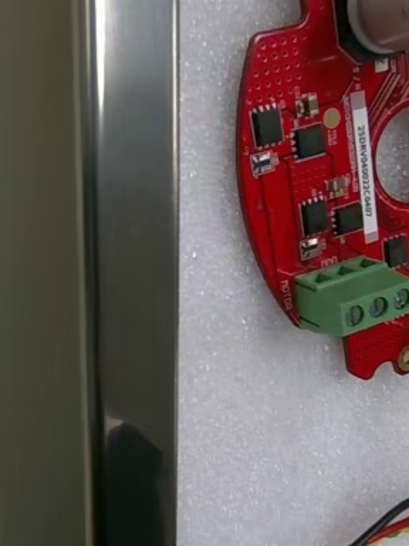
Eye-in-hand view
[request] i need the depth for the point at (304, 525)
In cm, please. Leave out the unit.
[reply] 12.6
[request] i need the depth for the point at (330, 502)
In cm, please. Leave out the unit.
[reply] 13.0
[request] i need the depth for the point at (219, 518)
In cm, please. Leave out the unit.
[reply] 11.2
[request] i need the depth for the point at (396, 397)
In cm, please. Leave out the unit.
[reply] 13.6
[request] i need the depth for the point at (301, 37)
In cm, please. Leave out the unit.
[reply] 10.7
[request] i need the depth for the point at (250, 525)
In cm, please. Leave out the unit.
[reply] 11.7
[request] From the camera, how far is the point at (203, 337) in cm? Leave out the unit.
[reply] 10.4
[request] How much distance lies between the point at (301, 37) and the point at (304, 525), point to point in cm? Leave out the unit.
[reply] 10.1
